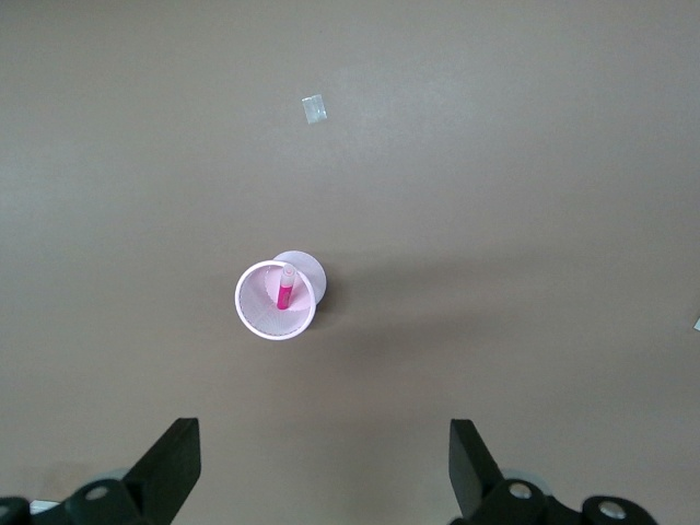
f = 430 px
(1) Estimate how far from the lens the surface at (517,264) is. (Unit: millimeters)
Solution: 525 mm
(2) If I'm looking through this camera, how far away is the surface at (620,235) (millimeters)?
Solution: 506 mm
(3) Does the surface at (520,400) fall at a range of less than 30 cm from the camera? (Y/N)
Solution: N
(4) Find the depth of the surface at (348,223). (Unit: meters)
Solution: 0.535 m
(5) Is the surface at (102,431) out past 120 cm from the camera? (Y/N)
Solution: N
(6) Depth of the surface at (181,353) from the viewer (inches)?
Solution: 23.4 in
